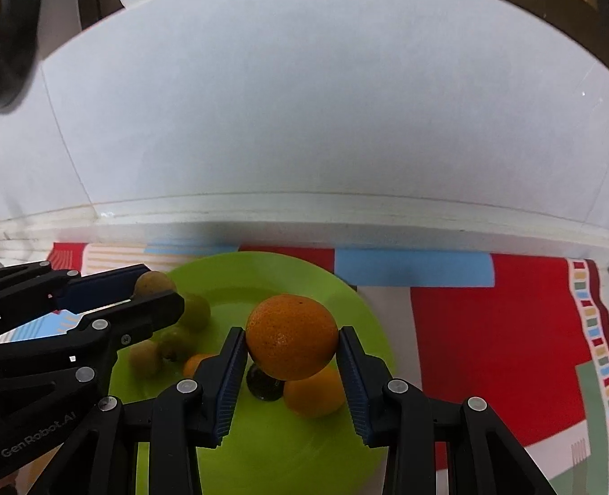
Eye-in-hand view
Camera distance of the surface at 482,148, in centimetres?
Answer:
18.2 centimetres
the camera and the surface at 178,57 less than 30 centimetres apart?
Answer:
yes
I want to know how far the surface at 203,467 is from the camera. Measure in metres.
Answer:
0.123 metres
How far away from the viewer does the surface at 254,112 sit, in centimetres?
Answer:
18.5 centimetres
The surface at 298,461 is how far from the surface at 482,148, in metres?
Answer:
0.261 metres
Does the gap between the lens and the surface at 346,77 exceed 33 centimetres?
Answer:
no
